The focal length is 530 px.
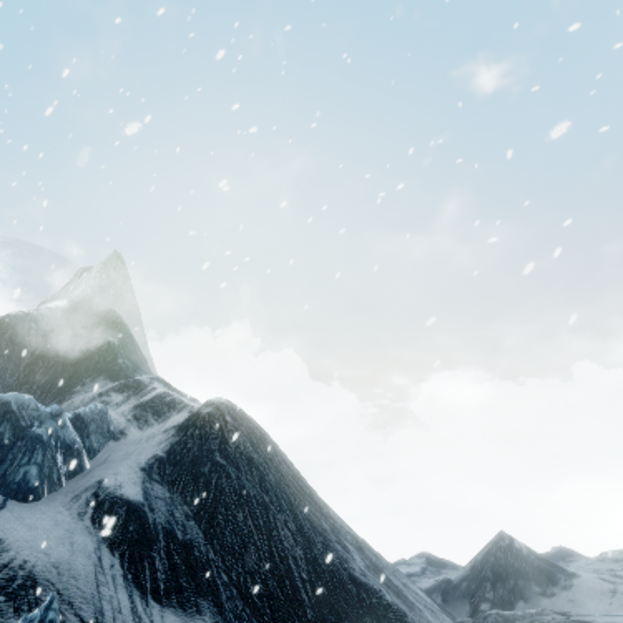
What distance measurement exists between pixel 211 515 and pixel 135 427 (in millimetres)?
9310

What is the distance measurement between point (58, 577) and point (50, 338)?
30.5m

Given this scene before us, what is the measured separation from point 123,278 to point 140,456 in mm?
34105

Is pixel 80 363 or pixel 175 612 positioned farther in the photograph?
pixel 80 363

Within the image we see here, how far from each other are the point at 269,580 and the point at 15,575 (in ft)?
24.6

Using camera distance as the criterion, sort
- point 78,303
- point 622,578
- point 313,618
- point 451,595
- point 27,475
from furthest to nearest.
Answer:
point 78,303
point 451,595
point 622,578
point 27,475
point 313,618

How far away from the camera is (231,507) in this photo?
18993 millimetres

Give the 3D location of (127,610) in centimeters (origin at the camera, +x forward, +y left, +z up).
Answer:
(1359, 488, -800)

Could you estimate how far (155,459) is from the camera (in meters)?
21.1

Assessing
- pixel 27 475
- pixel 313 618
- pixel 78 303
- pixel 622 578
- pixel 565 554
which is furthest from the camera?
pixel 565 554

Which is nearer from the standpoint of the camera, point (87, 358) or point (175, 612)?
point (175, 612)

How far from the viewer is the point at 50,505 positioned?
1757cm

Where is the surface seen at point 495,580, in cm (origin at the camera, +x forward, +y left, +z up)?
(2624, -949, -1399)

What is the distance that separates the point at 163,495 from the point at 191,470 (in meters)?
1.58

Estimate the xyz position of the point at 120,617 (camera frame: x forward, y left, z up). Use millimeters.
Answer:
(13260, 4937, -7981)

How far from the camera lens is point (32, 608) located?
12.8m

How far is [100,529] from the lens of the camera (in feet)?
54.6

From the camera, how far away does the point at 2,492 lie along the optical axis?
706 inches

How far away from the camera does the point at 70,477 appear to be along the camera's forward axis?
19837 millimetres

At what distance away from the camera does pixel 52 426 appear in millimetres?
20907

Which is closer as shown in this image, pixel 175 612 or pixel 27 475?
pixel 175 612

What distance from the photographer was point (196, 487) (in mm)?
19572

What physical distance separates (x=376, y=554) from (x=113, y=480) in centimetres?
1181
